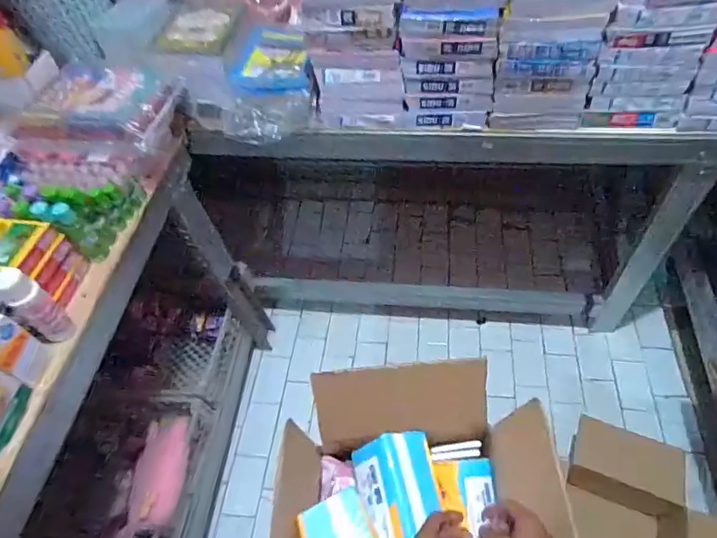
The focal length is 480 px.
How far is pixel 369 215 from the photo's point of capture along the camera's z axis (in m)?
1.790

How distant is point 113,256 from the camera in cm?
82.1

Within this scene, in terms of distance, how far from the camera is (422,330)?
1.535 m

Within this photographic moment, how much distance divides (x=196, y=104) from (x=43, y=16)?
0.423 metres

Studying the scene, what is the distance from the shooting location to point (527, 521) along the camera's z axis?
553 mm

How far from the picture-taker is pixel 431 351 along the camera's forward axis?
58.43 inches

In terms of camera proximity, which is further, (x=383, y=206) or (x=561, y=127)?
(x=383, y=206)

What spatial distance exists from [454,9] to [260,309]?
1.030m

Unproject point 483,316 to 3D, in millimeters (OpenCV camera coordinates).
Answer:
(408, 151, 1541)

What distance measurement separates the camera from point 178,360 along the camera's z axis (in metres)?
1.409

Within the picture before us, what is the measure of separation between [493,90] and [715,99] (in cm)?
38.1

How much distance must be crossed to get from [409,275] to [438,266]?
11.3 cm

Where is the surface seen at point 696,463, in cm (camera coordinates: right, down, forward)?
(83.7, 47.9, 116.5)

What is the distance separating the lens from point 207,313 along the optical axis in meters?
1.438

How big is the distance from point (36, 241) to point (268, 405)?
2.887 ft

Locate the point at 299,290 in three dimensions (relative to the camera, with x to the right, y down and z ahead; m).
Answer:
(-0.193, 0.068, 1.642)

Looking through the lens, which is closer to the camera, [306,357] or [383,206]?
[306,357]

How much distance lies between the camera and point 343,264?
1.727 metres

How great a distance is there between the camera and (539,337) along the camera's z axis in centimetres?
147.0

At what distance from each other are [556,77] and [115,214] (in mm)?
784

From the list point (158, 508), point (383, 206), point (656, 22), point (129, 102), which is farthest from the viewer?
point (383, 206)

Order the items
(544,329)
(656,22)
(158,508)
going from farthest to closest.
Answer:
(544,329), (158,508), (656,22)
